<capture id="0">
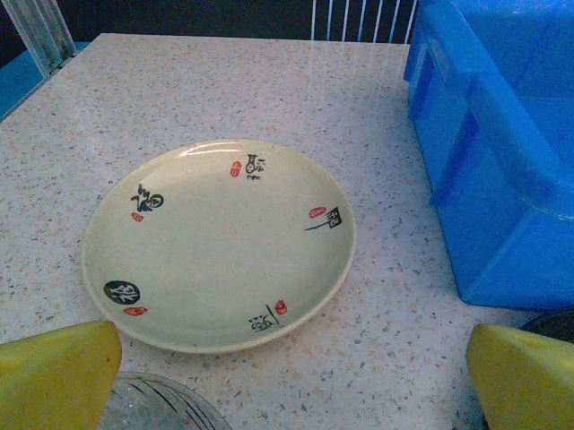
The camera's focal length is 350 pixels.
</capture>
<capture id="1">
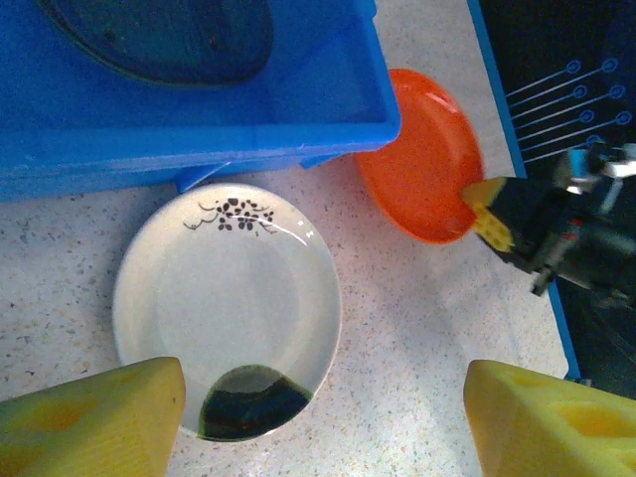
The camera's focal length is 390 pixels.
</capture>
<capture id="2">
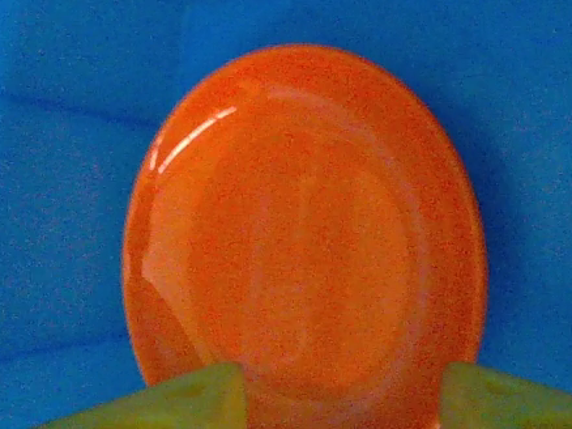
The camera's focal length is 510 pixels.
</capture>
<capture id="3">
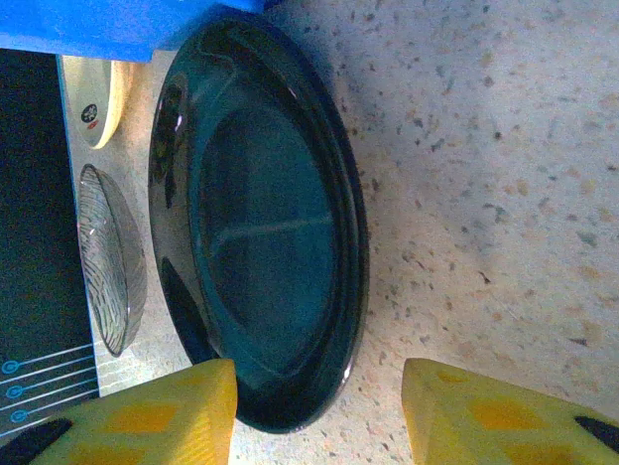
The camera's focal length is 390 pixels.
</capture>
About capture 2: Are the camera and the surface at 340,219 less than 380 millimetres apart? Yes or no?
yes
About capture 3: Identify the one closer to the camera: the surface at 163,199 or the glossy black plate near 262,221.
the glossy black plate near 262,221
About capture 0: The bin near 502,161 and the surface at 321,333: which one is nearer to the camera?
the bin near 502,161
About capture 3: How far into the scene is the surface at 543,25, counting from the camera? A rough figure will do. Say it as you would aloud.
seventy-four millimetres
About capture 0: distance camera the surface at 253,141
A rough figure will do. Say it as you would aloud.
two hundred forty-five millimetres
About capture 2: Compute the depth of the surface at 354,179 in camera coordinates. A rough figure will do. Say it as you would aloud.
one hundred seventy-three millimetres
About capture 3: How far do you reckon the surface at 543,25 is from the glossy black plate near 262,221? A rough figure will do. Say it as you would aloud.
one hundred two millimetres
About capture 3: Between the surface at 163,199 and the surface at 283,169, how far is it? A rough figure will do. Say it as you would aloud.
eighty-six millimetres
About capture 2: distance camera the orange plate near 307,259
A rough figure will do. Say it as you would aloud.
one hundred eighty-four millimetres
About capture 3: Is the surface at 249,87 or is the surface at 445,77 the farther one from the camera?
the surface at 249,87
